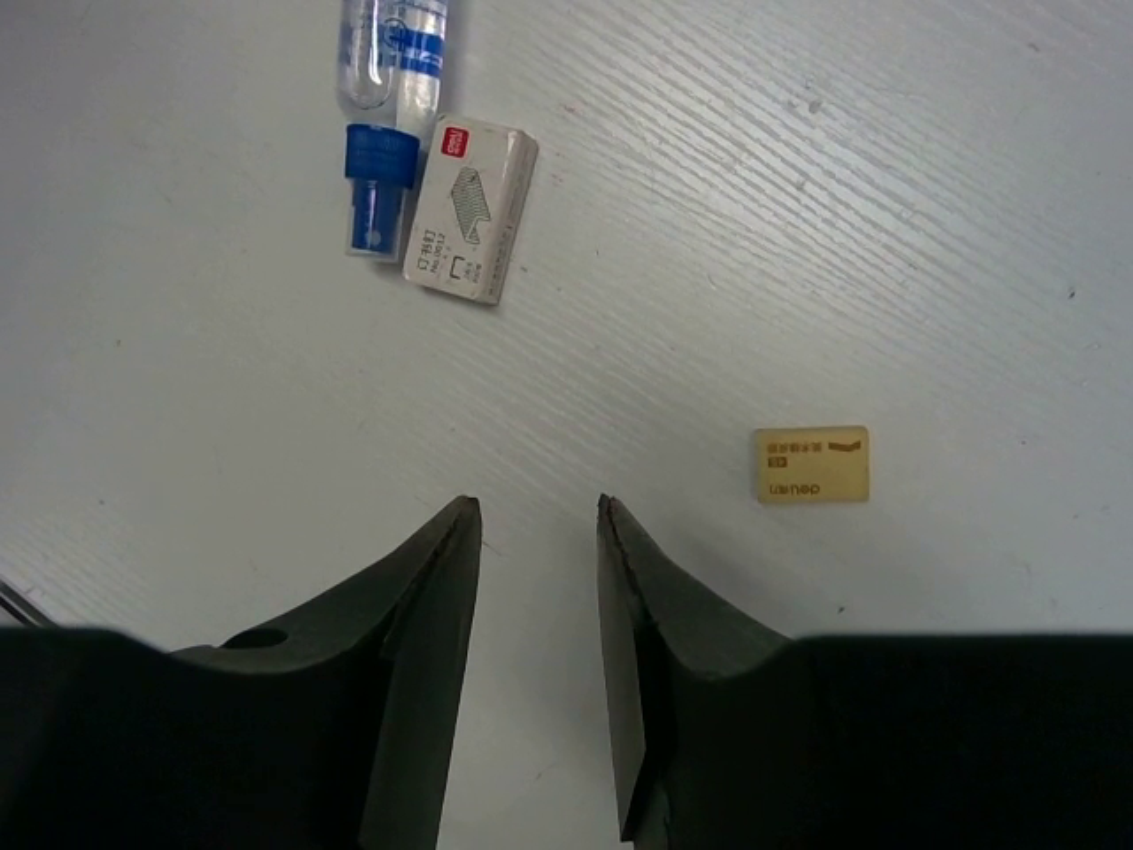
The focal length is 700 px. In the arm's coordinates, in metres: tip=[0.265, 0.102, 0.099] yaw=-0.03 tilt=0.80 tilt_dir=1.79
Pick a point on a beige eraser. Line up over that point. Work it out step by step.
Beige eraser: at (813, 463)
Going straight down, the gripper lands at: (613, 456)
Error right in the image ≈ 0.064 m
Error up in the image ≈ 0.002 m
Image right, in the arm's axes = (cos(yaw), sin(yaw)) = (cos(-0.03), sin(-0.03)) = (1.000, -0.030)
Image up, in the arm's axes = (-sin(yaw), cos(yaw)) = (0.030, 1.000)
Move = error right · image right + error up · image up = 0.064 · (1.000, -0.030) + 0.002 · (0.030, 1.000) = (0.064, 0.000) m
New position = tip + move = (0.265, 0.102) + (0.064, 0.000) = (0.329, 0.102) m
Distance to move = √(0.064² + 0.000²) = 0.064 m
Already lined up (within 0.02 m)? 0.064 ≥ 0.02, so no
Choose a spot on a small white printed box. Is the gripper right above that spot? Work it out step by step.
Small white printed box: at (470, 209)
Going straight down, the gripper lands at: (613, 456)
Error right in the image ≈ -0.043 m
Error up in the image ≈ 0.079 m
Image right, in the arm's axes = (cos(yaw), sin(yaw)) = (cos(-0.03), sin(-0.03)) = (1.000, -0.030)
Image up, in the arm's axes = (-sin(yaw), cos(yaw)) = (0.030, 1.000)
Move = error right · image right + error up · image up = -0.043 · (1.000, -0.030) + 0.079 · (0.030, 1.000) = (-0.041, 0.080) m
New position = tip + move = (0.265, 0.102) + (-0.041, 0.080) = (0.224, 0.182) m
Distance to move = √((-0.041)² + 0.080²) = 0.090 m
Lined up (within 0.02 m)? 0.090 ≥ 0.02, so no
